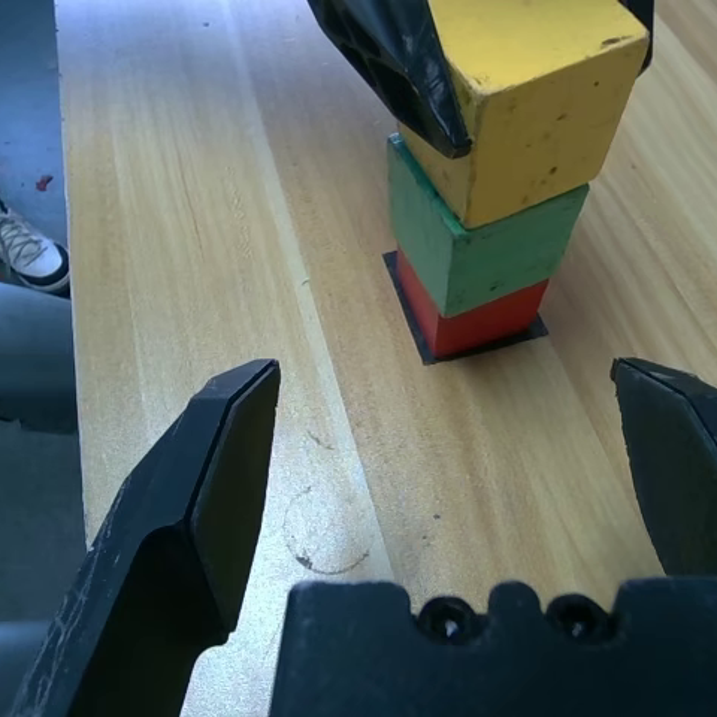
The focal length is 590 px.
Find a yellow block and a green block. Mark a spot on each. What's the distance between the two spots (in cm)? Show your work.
Yellow block: pixel (531, 94), depth ≈ 12.4 cm
Green block: pixel (475, 247), depth ≈ 16.1 cm
Difference across the image ≈ 2.6 cm
Depth difference = 16.1 − 12.4 = 3.7 cm
Distance = √(difference across the image² + depth difference²) = √(2.6² + 3.7²) = 4.5 cm
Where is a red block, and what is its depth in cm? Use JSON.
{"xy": [471, 317], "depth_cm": 19.7}
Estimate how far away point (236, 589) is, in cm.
10.2
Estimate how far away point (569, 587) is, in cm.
17.5
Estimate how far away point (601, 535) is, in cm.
18.2
